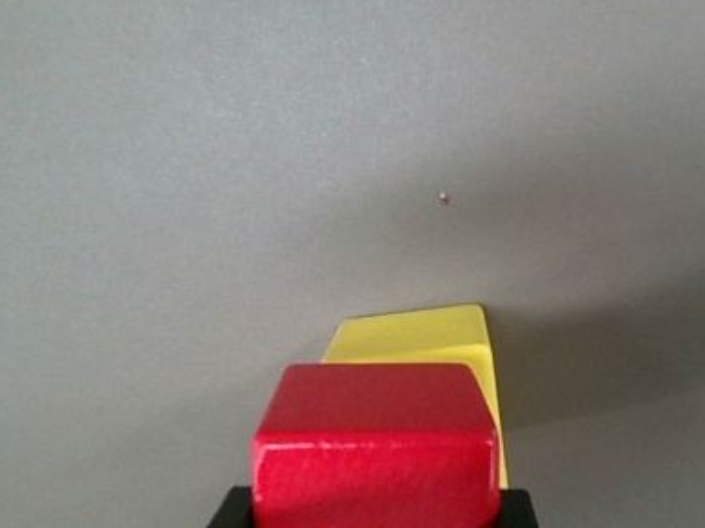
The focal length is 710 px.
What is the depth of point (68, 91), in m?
0.239
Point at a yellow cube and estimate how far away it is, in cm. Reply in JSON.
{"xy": [446, 334], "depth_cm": 22.1}
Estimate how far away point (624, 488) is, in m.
0.261
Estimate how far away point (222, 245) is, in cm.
24.8
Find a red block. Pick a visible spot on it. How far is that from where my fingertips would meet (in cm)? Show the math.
Where the fingertips would meet: at (377, 525), depth ~ 16.4 cm
Red block: at (377, 498), depth ~ 14.4 cm
Forward = object depth - fingertip depth = 14.4 - 16.4 = -2.0 cm
Right of the fingertips ~ 0.1 cm
Down from the fingertips ~ -1.3 cm
Distance = sqrt(forward**2 + right**2 + down**2) = sqrt((-2.0)**2 + 0.1**2 + (-1.3)**2) = 2.4 cm
